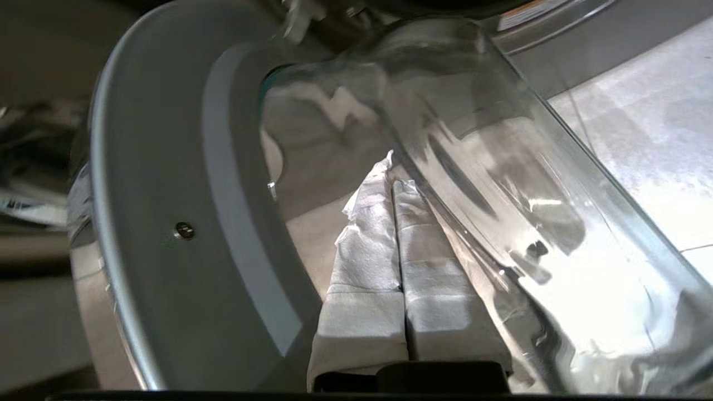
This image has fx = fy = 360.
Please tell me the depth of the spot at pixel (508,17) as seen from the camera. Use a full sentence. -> The estimated depth of the spot at pixel (508,17) from the camera is 52.9cm.
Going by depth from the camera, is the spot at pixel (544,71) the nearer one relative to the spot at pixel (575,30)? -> No
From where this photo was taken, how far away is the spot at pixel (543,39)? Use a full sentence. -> The camera sees the spot at pixel (543,39) at a depth of 55.3cm.
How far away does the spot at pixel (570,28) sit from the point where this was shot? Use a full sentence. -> The depth of the spot at pixel (570,28) is 54.8cm.
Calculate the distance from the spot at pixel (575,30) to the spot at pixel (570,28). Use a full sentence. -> A string stretched from the spot at pixel (575,30) to the spot at pixel (570,28) would measure 1.4cm.
